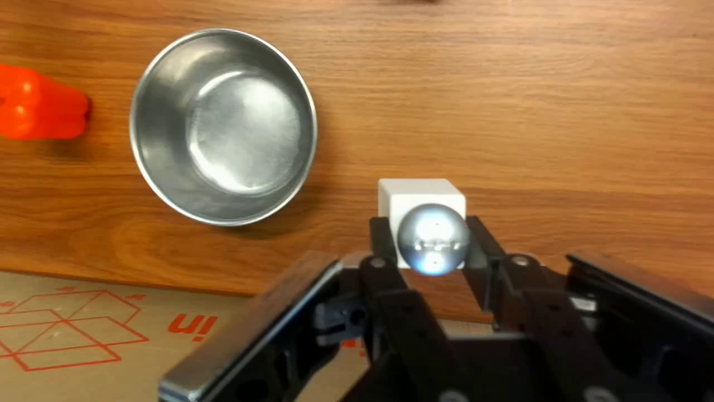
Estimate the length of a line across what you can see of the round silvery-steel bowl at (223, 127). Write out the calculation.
Physical size ≈ 11.9 cm
Opposite edges: (191, 219), (255, 36)
Size in the image = √((255 − 191)² + (219 − 36)²) = 194 px
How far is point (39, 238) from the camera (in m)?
0.33
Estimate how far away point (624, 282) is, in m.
0.11
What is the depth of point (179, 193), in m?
0.27
